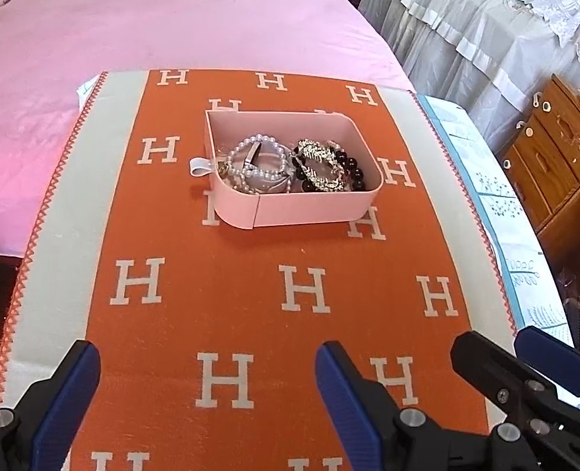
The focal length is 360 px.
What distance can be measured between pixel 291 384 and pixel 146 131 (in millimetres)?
332

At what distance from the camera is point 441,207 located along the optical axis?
0.433 metres

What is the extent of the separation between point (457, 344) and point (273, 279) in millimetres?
207

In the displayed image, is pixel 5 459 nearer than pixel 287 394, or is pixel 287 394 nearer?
pixel 5 459

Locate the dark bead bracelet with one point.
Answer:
[352, 166]

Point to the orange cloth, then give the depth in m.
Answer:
(195, 322), 0.285 m

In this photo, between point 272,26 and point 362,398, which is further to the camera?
point 272,26

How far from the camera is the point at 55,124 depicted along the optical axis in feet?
1.843

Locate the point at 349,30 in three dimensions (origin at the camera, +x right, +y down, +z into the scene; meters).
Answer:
(0.225, -0.655, 1.037)

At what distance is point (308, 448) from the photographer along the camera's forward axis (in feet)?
0.804

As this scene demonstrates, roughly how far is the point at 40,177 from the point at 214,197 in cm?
40.1

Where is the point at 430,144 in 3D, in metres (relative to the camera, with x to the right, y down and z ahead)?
(0.217, -0.135, 0.509)

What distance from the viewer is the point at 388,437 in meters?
0.074

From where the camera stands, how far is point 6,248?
626mm

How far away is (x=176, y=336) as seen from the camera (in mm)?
274

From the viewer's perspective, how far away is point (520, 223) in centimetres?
46.7

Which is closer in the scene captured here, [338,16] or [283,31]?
[283,31]

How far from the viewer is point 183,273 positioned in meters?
0.309

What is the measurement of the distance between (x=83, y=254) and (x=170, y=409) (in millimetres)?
165
